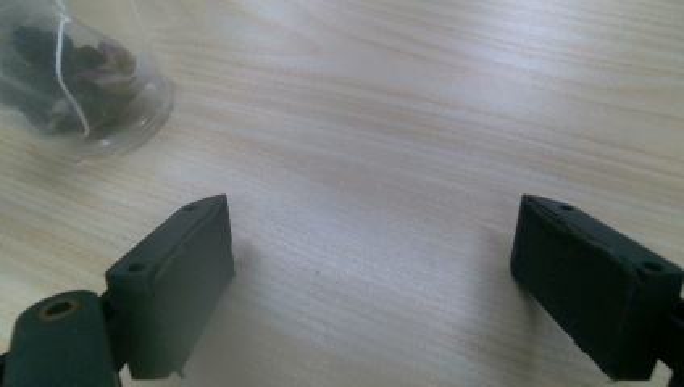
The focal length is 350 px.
distance camera to the spot at pixel (371, 231): 107 mm
distance camera to the spot at pixel (49, 28): 98 mm
distance camera to the spot at pixel (300, 99): 133 mm
distance camera to the spot at pixel (189, 302): 70 mm
distance camera to the spot at pixel (160, 273): 60 mm
